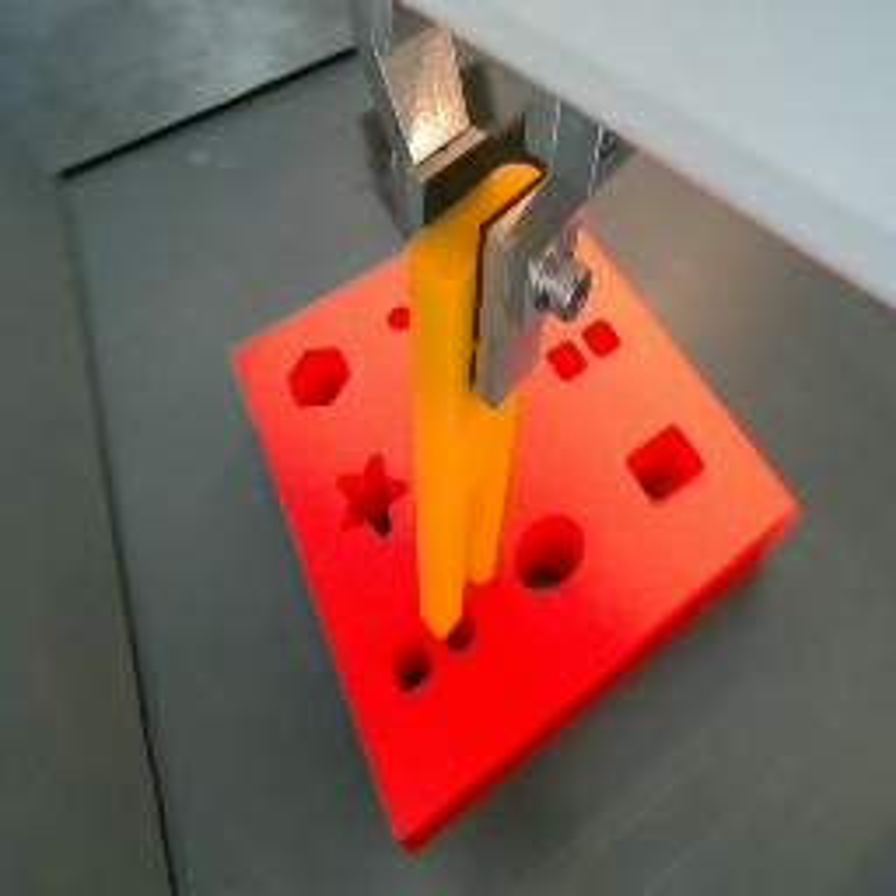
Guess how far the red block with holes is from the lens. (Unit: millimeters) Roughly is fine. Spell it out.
two hundred eighty-one millimetres
